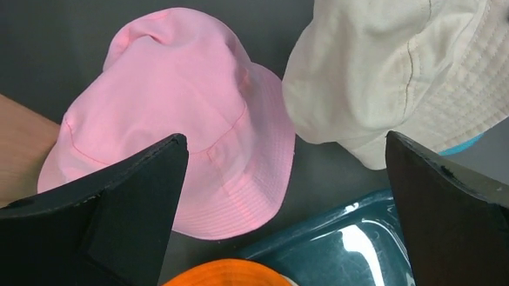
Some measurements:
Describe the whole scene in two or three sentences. A pink bucket hat and a cream fabric item lie side by side on a dark grey surface, seen between two dark gripper fingers. Below them are a shiny dark teal object and part of a rounded orange one. A brown object shows at the left edge, and a bit of bright blue peeks out from under the cream fabric on the right.
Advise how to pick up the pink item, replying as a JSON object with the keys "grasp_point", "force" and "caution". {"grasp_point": "a fold of fabric at the brim or crown", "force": "gentle but firm enough that the cloth does not slip", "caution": "avoid catching the cream fabric item beside it"}
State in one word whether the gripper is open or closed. Open
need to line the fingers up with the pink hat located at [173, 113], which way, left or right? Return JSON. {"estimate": "left"}
